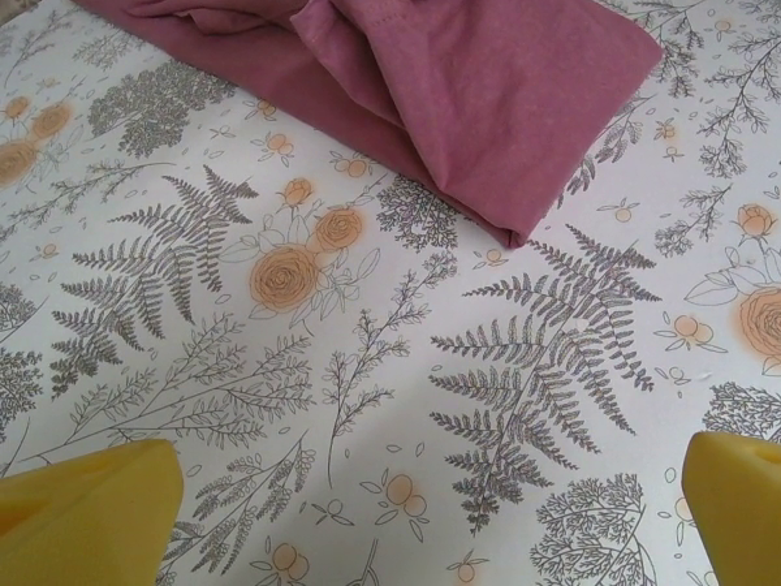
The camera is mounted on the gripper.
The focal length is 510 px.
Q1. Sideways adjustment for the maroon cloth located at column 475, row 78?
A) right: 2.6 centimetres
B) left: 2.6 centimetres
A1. A

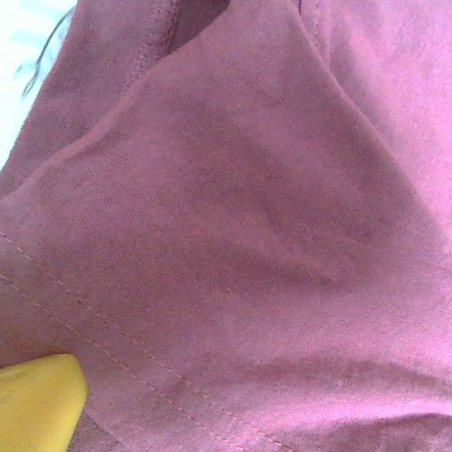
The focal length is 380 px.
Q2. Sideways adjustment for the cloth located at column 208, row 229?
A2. left: 1.6 centimetres

